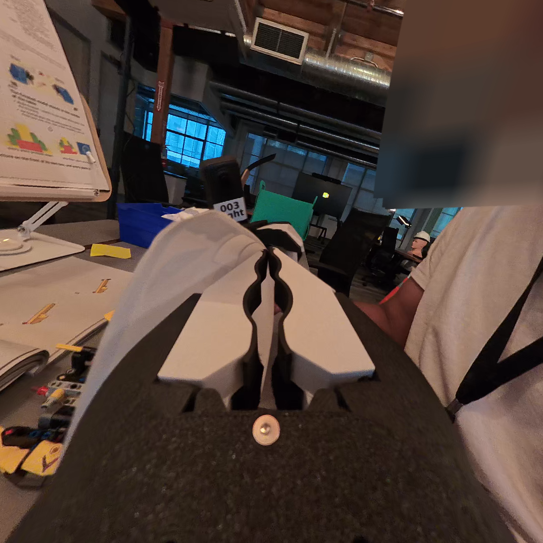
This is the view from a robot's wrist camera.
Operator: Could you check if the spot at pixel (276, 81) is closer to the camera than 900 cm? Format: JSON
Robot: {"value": true}
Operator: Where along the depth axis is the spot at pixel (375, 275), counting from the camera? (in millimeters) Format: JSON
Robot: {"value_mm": 4215}
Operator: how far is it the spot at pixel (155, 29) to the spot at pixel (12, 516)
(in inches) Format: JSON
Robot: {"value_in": 42.9}
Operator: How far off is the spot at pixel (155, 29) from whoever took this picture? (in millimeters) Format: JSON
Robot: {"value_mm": 711}
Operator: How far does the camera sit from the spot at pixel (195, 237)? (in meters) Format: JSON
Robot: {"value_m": 0.102}
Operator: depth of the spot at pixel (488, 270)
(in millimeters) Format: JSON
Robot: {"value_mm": 255}
